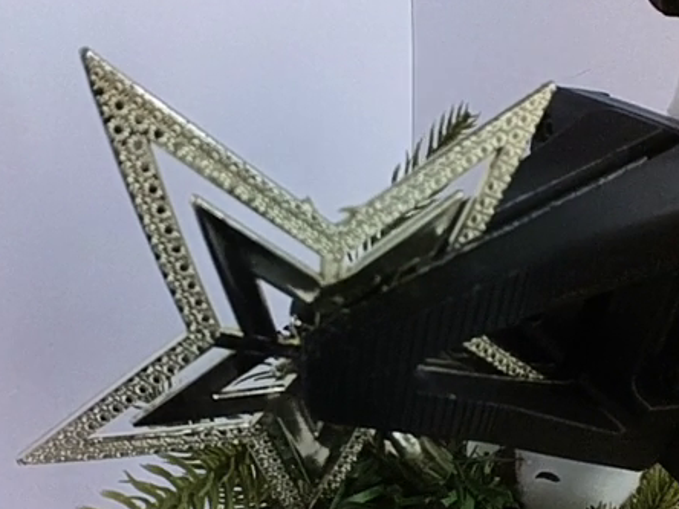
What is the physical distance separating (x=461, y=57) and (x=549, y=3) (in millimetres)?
149

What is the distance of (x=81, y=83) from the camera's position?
34.0 cm

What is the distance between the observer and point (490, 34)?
2.088ft

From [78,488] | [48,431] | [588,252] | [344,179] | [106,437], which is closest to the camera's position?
[588,252]

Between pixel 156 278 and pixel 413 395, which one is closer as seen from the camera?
pixel 413 395

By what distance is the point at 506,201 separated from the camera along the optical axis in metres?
0.084

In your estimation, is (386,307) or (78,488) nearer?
(386,307)

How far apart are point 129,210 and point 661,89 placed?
60.7cm

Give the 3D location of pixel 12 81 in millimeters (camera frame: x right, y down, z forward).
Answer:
(-225, -116, 297)

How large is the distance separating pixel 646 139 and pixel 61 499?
0.501 meters

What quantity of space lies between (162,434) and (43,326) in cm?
33.3

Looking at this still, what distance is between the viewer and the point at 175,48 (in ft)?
1.310

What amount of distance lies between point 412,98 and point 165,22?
0.443 m

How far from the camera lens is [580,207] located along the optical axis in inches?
3.01

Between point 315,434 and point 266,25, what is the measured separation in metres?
0.463

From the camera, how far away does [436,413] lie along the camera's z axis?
0.252ft

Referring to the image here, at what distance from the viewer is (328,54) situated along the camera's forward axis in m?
0.563

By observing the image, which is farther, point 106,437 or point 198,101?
point 198,101

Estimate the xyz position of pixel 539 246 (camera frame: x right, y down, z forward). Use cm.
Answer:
(2.9, -0.1, 7.1)

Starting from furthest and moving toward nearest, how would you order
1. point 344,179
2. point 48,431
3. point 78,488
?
point 344,179 > point 78,488 > point 48,431

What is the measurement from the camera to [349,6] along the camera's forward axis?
569mm

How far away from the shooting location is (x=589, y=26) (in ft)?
1.820

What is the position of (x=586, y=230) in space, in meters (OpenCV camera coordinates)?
(0.036, -0.004, 0.071)
